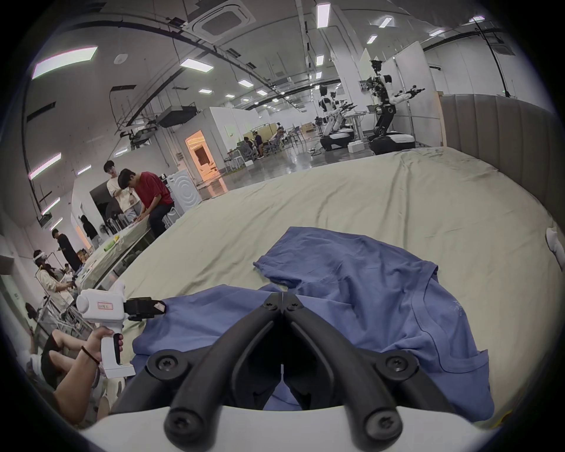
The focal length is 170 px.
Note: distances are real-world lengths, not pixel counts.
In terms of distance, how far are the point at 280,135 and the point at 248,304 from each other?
7.261 m

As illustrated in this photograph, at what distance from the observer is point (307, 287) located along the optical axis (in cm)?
26.7

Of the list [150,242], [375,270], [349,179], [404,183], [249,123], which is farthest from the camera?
[249,123]

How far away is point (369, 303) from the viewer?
0.658ft

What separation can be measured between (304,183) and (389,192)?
1.322 feet

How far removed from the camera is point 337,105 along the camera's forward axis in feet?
11.218

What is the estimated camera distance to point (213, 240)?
22.28 inches

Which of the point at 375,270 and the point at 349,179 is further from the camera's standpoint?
the point at 349,179

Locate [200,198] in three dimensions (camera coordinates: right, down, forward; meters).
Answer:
(-1.589, -0.544, 2.981)

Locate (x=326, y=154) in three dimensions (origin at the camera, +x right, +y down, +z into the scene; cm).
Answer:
(99.3, -161.1, 347.2)

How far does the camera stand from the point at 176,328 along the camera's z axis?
0.271 m

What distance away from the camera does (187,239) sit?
662 mm

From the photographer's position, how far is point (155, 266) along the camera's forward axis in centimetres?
55.9

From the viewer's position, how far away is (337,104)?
138.10 inches

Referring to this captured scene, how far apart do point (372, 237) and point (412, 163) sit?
580mm

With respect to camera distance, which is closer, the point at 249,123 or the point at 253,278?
the point at 253,278

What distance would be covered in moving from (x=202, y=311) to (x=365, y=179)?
68.2 centimetres

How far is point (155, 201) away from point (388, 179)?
86.12 inches

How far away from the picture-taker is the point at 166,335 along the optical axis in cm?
25.8

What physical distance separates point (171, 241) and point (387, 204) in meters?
0.937

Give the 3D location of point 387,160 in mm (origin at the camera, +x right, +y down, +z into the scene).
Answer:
(544, -343, 718)

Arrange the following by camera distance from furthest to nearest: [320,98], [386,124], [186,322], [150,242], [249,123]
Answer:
1. [249,123]
2. [320,98]
3. [386,124]
4. [150,242]
5. [186,322]

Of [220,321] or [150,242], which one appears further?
[150,242]
